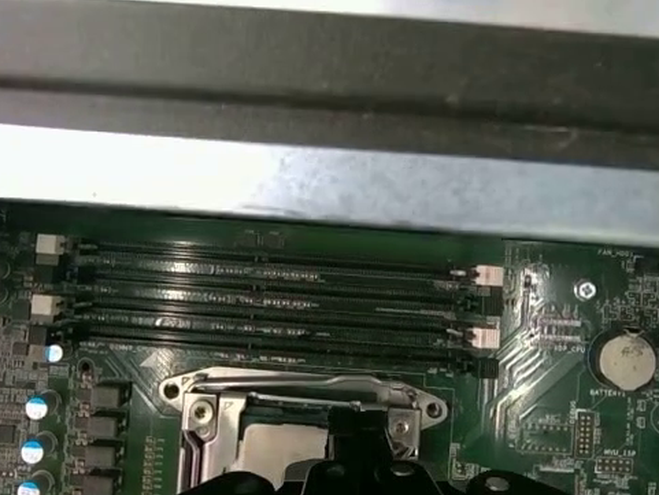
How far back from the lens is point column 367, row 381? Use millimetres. 193
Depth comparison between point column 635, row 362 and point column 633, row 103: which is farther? point column 635, row 362
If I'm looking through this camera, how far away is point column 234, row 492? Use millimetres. 104
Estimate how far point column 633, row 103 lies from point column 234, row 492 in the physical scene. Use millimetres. 93
